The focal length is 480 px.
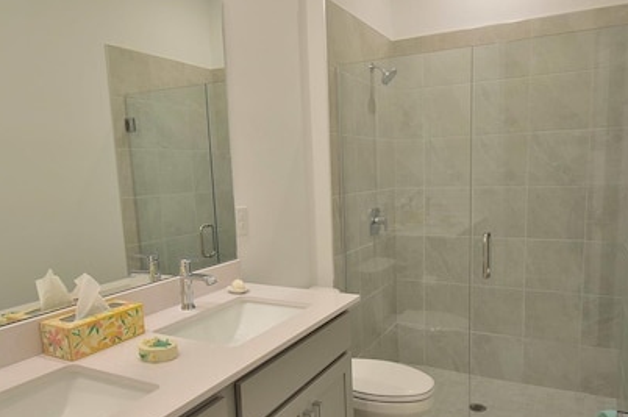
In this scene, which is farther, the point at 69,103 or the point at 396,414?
the point at 396,414

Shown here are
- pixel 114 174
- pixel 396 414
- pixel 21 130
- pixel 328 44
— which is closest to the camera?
pixel 21 130

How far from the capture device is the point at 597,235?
262 centimetres

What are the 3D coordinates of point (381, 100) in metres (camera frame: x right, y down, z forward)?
(0.42, -0.65, 3.01)

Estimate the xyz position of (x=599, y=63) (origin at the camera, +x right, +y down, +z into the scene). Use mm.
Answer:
(1503, -759, 2543)

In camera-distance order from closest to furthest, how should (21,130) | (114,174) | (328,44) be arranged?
1. (21,130)
2. (114,174)
3. (328,44)

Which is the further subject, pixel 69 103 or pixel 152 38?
pixel 152 38

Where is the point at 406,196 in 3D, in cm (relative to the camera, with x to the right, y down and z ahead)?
(60, -7, 309)

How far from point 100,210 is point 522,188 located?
2.25 meters

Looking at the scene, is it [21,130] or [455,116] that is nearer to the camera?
[21,130]

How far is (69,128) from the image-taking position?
4.79 ft

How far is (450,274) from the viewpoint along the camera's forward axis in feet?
9.70

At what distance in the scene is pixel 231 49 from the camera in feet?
6.64

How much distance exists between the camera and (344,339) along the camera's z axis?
5.64 ft

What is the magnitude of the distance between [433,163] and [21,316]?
2339 millimetres

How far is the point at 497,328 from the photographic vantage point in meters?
2.91

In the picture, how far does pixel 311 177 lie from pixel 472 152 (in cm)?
106

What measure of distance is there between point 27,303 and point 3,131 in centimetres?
45

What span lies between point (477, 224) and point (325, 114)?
3.76 feet

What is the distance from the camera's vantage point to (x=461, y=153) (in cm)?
290

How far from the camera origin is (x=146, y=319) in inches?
63.2

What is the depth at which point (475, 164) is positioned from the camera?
9.38 ft

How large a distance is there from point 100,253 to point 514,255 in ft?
7.50
